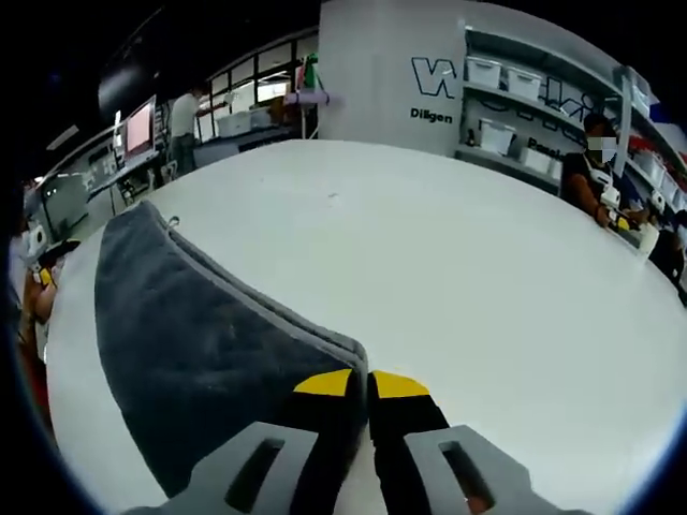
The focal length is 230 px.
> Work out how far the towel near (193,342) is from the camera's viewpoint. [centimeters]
About 12.6 centimeters from the camera.
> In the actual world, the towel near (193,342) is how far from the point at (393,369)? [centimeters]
Roughly 14.3 centimeters.
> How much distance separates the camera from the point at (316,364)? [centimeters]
Looks like 12.0 centimeters.
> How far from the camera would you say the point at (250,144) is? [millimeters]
The depth is 1896 millimeters.
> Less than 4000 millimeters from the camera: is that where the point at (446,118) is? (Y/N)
Y
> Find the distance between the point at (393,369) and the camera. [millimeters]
Its depth is about 140 millimeters.
